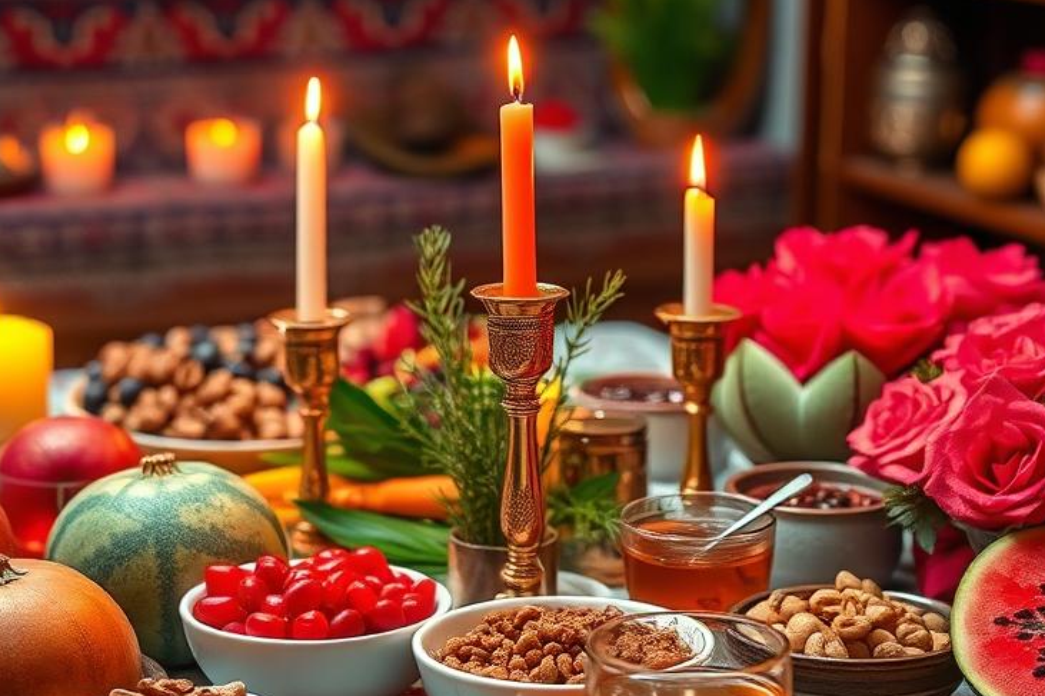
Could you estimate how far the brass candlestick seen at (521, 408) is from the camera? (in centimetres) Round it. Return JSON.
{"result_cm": 166}
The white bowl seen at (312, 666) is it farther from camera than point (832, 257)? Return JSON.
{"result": false}
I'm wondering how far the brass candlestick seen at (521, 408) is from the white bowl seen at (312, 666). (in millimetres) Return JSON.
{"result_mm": 174}
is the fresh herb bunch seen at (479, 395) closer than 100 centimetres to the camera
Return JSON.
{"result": false}
